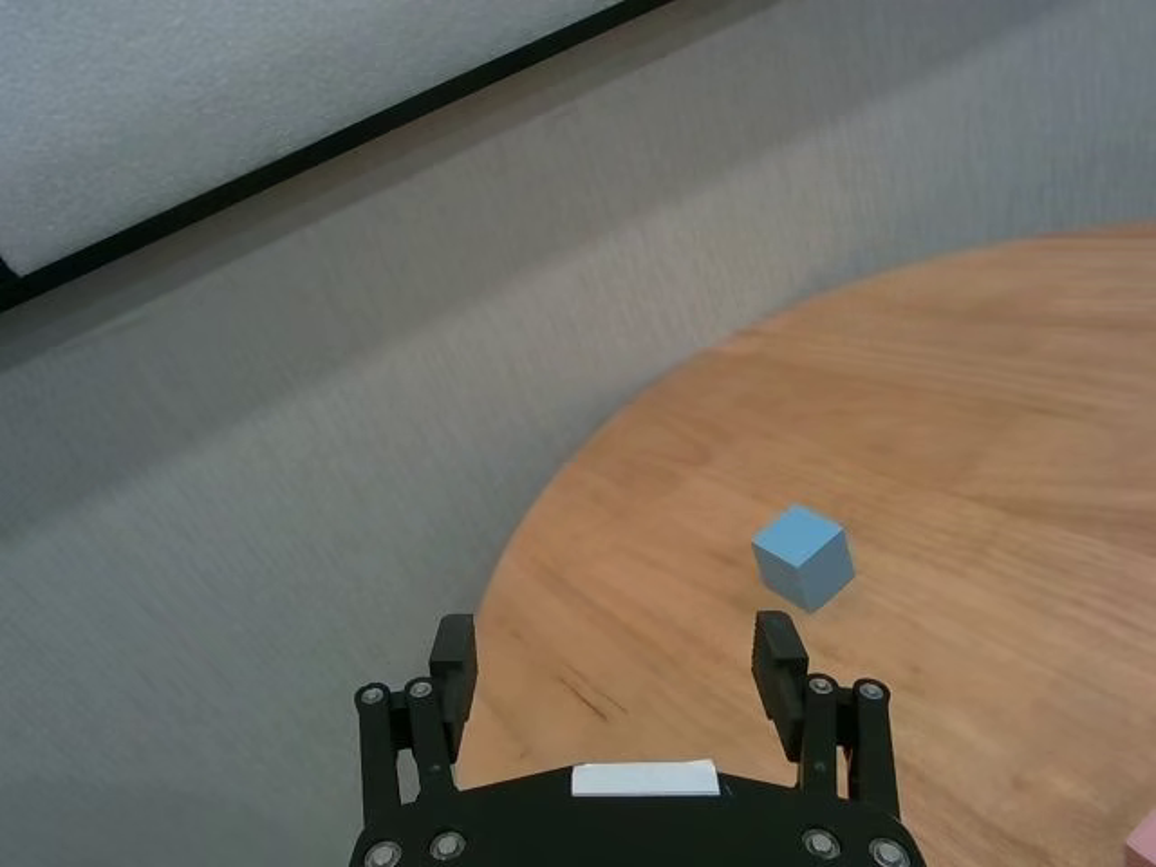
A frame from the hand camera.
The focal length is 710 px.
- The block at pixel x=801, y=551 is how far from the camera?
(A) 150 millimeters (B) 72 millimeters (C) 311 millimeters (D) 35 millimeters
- (C)
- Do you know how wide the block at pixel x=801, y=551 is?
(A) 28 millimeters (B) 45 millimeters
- (B)
